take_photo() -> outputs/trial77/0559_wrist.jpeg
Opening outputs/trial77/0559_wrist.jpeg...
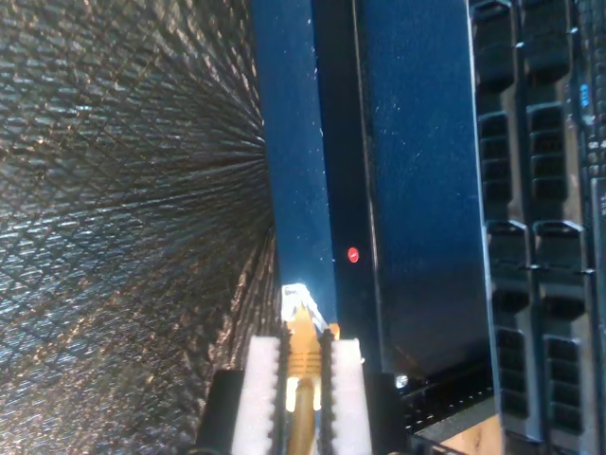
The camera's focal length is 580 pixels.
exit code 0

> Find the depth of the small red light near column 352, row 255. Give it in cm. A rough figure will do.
41
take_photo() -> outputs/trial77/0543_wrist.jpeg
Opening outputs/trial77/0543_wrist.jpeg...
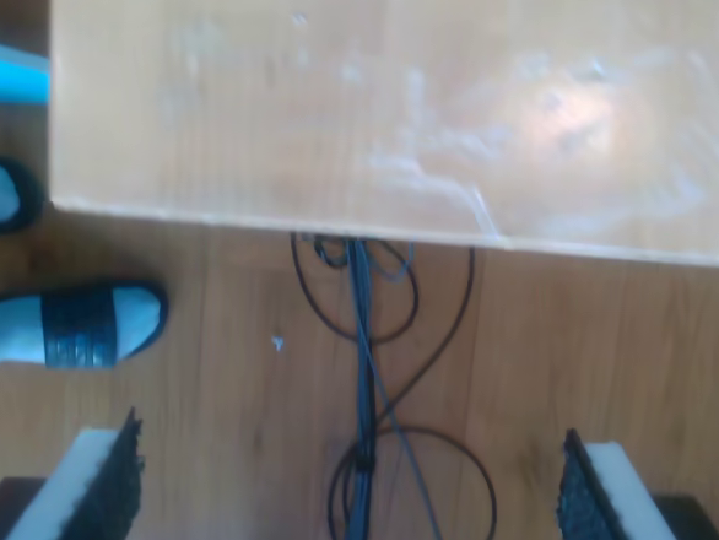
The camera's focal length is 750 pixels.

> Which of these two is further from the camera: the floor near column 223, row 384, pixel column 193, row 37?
floor near column 223, row 384
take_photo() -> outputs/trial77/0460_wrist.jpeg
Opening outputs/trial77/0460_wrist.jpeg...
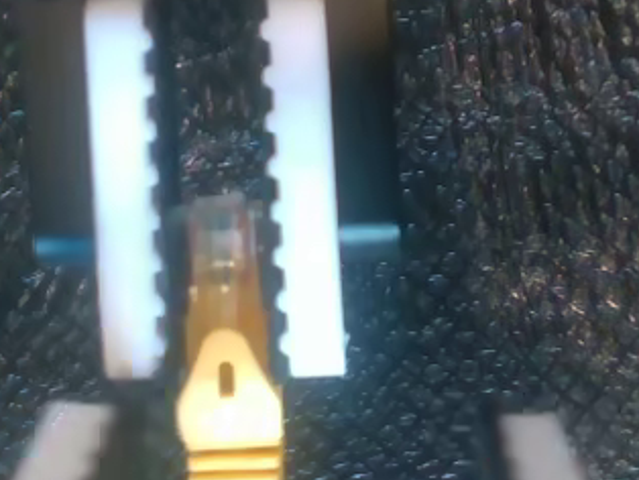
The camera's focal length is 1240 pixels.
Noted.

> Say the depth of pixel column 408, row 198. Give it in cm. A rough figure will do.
46
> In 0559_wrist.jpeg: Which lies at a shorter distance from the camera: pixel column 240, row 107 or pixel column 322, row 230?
pixel column 240, row 107
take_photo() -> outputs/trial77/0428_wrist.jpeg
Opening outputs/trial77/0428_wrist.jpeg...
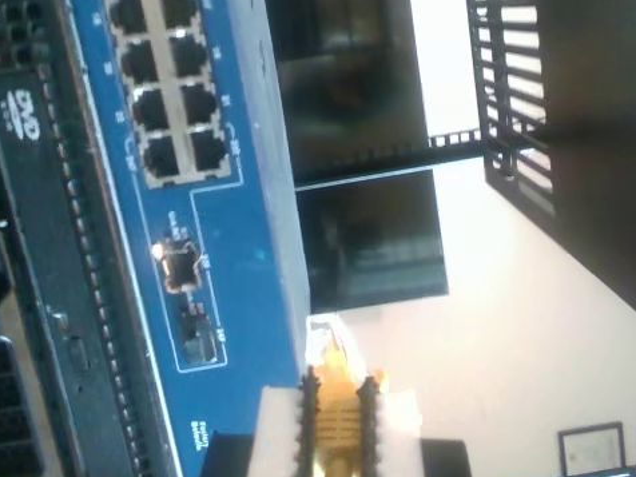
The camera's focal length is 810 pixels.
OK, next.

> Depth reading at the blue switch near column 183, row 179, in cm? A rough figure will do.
25
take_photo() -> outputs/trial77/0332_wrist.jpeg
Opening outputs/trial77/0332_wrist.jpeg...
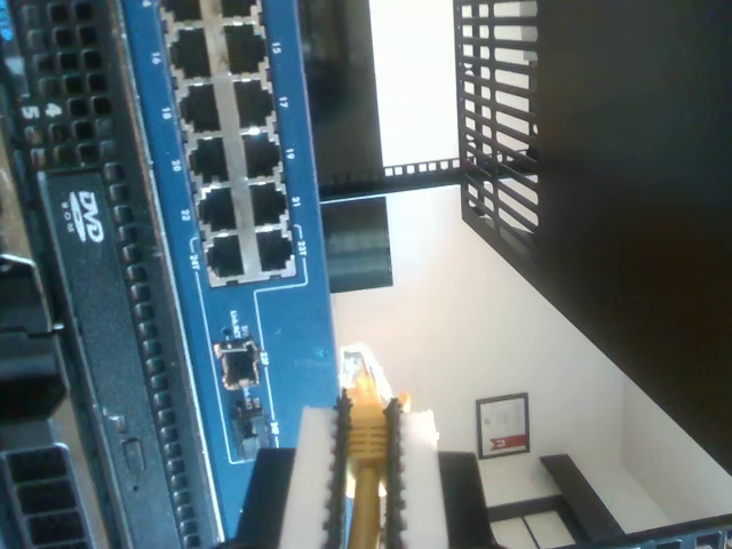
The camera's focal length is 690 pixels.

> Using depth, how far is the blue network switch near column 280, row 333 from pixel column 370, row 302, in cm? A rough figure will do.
312
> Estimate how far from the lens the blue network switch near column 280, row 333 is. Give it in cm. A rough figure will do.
22
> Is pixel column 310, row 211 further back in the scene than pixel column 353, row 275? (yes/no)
No.
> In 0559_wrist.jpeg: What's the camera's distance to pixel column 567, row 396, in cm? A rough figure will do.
28
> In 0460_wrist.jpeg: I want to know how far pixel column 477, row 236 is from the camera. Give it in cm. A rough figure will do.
46
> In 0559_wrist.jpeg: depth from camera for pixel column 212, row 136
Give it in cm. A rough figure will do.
32
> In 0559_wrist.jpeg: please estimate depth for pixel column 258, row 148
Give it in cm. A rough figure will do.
35
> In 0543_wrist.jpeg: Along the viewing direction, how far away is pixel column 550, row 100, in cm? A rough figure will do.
28
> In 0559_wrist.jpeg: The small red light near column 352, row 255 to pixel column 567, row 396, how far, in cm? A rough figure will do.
17
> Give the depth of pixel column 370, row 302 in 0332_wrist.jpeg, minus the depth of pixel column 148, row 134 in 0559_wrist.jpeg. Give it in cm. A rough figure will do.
303
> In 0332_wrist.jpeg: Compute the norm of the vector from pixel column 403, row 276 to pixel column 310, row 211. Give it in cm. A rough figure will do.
308
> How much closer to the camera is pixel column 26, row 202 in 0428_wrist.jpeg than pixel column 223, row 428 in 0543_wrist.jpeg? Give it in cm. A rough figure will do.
20
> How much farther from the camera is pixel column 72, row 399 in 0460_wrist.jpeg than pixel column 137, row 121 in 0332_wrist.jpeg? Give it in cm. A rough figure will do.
29
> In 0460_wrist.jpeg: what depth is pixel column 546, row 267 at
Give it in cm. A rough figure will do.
46
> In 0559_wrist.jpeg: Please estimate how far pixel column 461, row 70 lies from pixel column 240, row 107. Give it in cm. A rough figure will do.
25
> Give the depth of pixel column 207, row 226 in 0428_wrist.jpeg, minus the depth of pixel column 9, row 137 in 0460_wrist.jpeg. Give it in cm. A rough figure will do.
-23
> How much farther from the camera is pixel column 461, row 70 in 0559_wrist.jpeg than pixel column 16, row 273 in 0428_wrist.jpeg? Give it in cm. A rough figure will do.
27
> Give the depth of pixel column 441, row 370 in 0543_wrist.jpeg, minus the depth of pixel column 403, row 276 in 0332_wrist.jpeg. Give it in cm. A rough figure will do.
-287
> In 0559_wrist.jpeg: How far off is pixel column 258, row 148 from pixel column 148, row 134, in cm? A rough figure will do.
7
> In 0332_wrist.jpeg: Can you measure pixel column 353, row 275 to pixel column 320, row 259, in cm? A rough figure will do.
299
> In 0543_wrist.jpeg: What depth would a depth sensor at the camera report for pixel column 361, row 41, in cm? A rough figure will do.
28
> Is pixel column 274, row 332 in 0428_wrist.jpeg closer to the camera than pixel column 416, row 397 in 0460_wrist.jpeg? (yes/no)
Yes.
